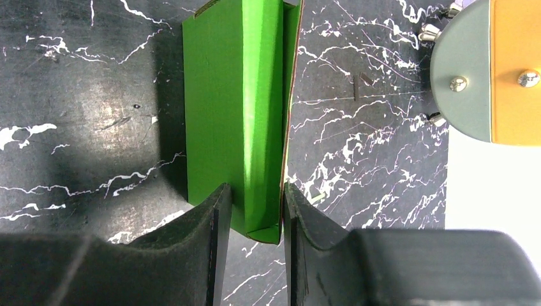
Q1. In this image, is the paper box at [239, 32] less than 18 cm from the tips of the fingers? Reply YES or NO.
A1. YES

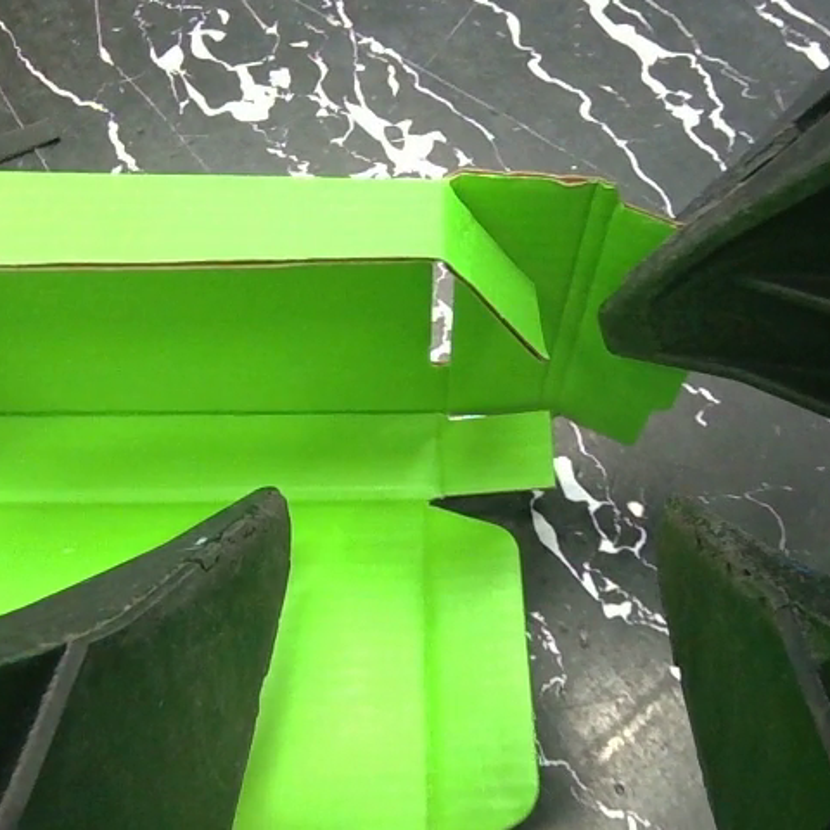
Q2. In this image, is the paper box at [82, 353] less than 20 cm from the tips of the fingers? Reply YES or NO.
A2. YES

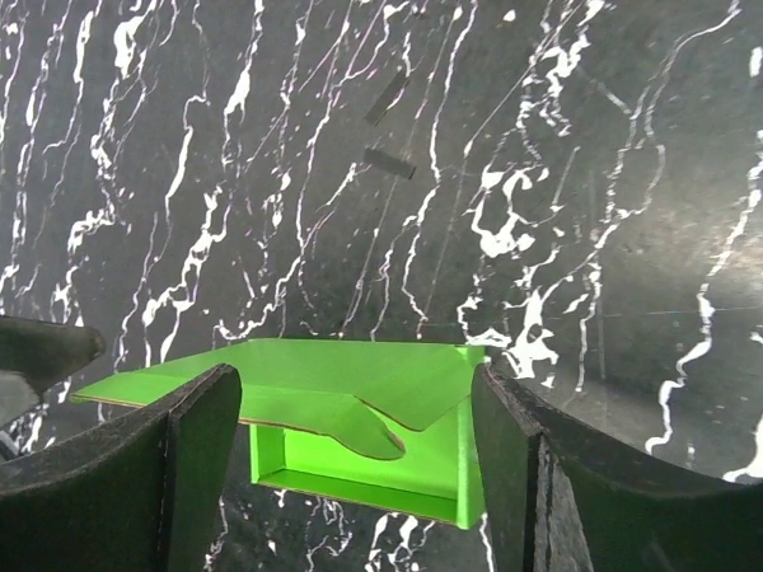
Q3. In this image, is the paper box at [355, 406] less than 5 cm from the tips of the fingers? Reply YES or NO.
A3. YES

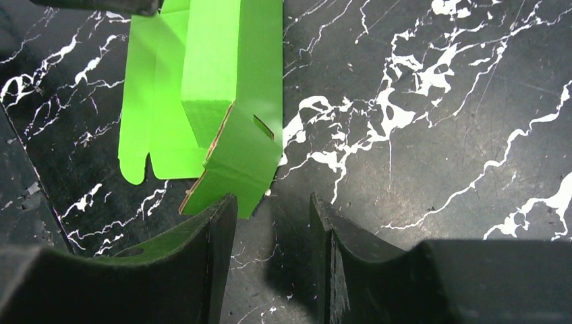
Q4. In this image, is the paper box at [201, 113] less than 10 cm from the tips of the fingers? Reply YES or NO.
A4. YES

